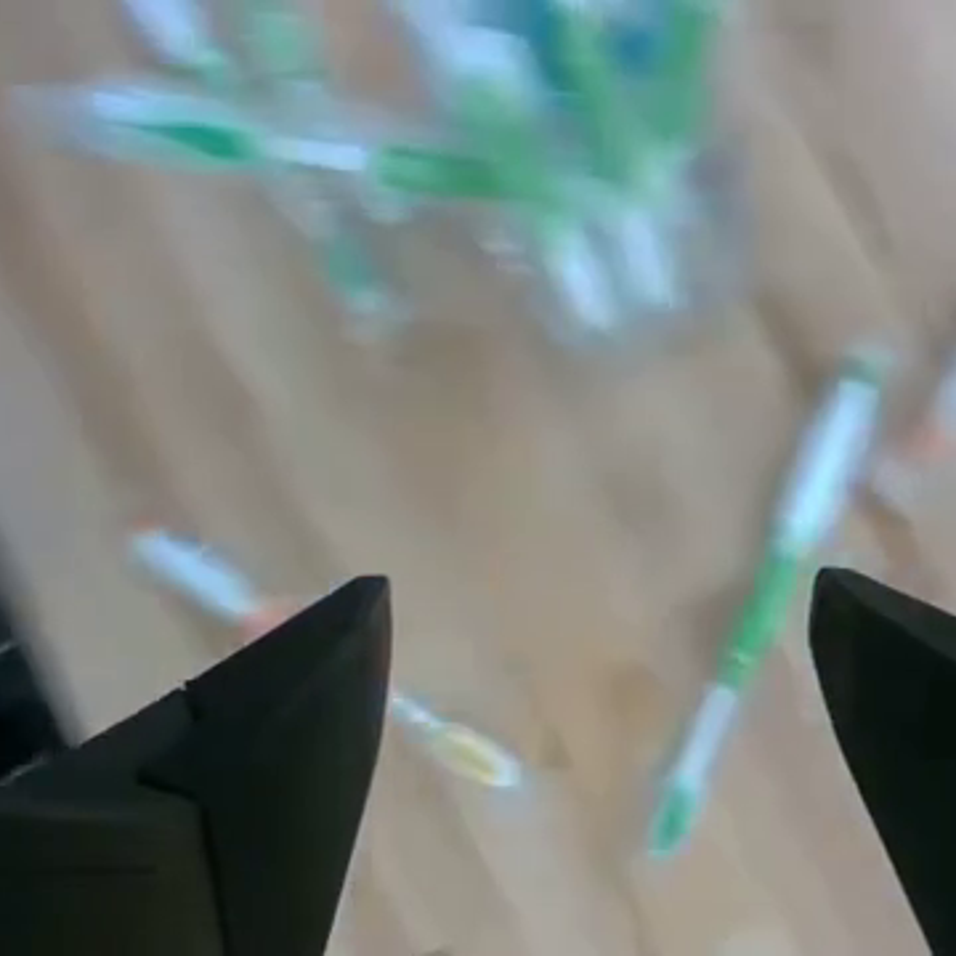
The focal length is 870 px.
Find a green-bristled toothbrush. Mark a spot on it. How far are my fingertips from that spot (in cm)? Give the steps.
Where the fingertips would meet: pixel (620, 620), depth ≈ 10.9 cm
Green-bristled toothbrush: pixel (827, 466), depth ≈ 28.7 cm
Forward = object depth − fingertip depth = 28.7 − 10.9 = 17.8 cm
Right of the fingertips ≈ 8.6 cm
Down from the fingertips ≈ -2.1 cm
Distance = √(forward² + right² + down²) = √(17.8² + 8.6² + (-2.1)²) = 19.9 cm
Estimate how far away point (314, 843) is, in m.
0.078
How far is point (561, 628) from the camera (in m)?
0.310
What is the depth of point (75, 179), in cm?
33.8
